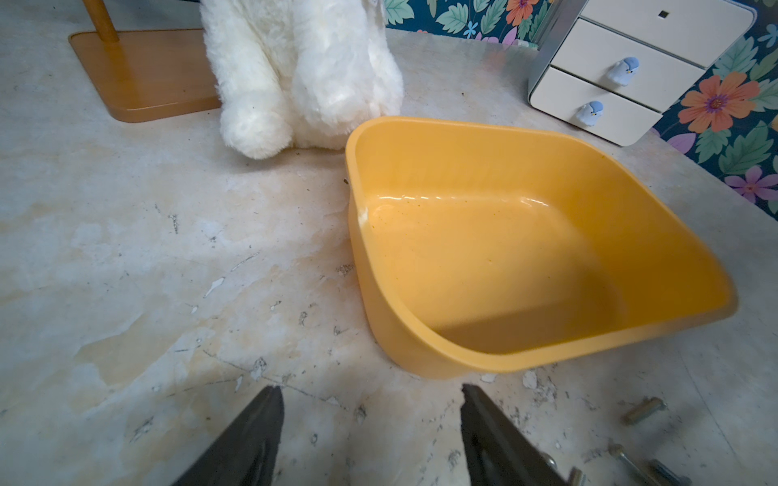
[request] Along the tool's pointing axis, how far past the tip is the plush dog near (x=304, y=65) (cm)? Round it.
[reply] 11 centimetres forward.
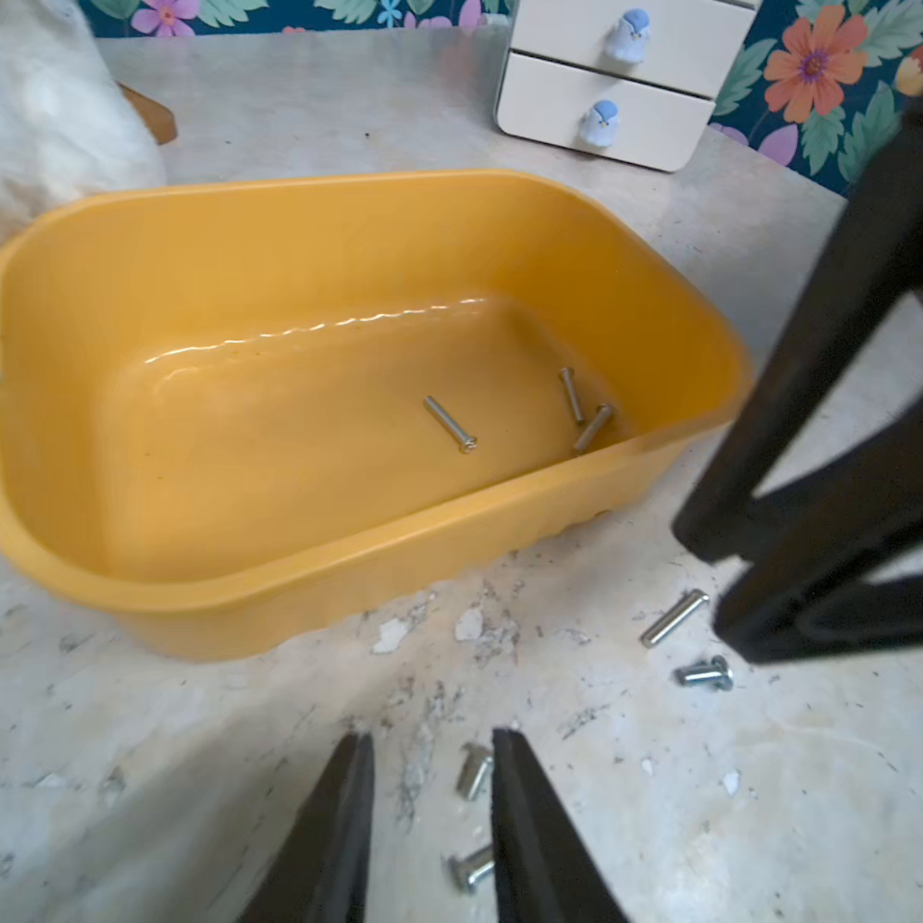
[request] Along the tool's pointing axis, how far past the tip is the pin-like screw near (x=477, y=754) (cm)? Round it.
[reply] 4 centimetres forward.
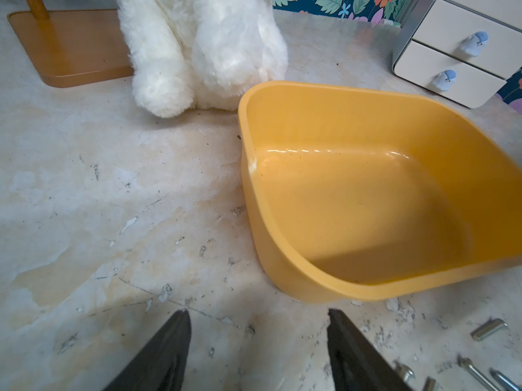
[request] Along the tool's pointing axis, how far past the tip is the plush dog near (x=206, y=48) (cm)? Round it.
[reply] 10 centimetres forward.
